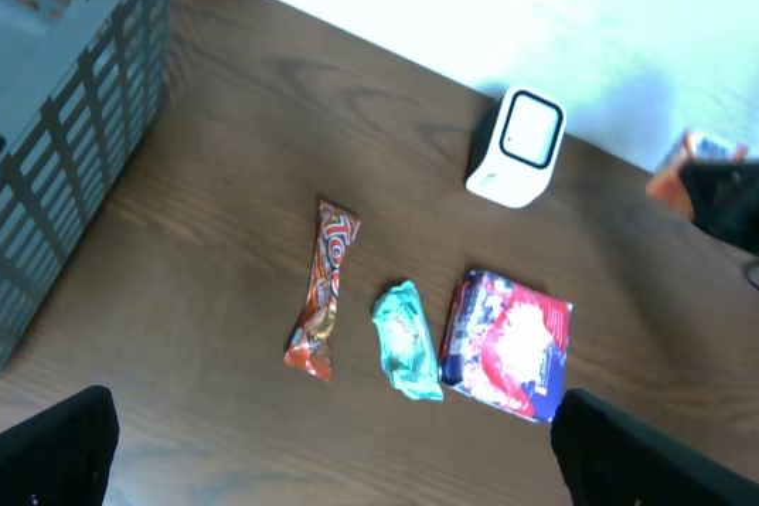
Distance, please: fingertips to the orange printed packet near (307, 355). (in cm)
Approximately 35.4 cm
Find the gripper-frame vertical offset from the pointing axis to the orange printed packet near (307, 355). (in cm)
21.2 cm down
